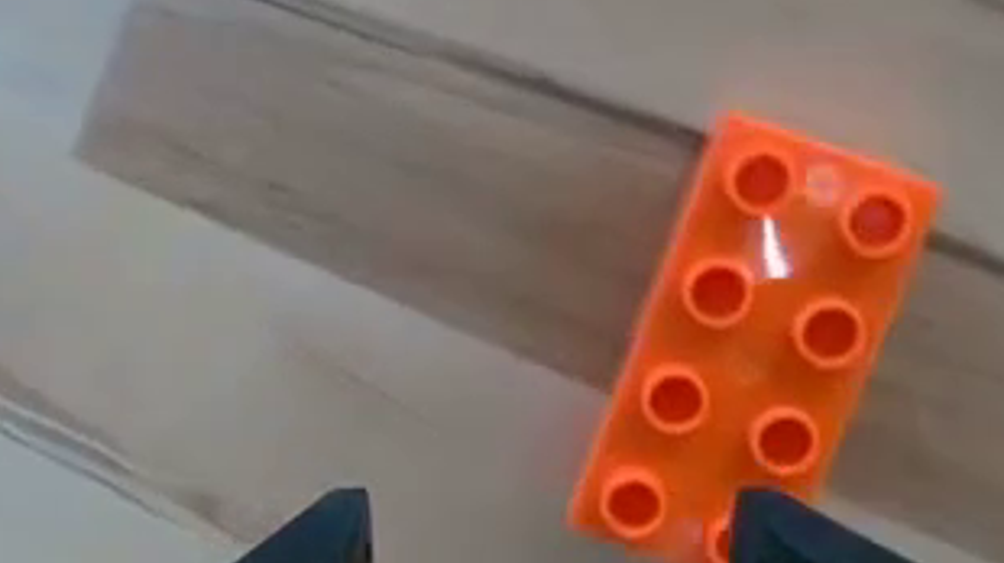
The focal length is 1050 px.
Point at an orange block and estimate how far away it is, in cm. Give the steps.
Pixel: (756, 351)
Endpoints: (641, 311), (859, 394)
Span in pixels = √((859 − 641)² + (394 − 311)²) = 233 px
Physical span ≈ 3.2 cm
Distance = focal length × physical span ÷ span in pixels = 1050 × 3.2 ÷ 233 = 14.4 cm
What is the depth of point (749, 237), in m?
0.14
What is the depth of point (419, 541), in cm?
17.8
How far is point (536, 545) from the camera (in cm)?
17.6
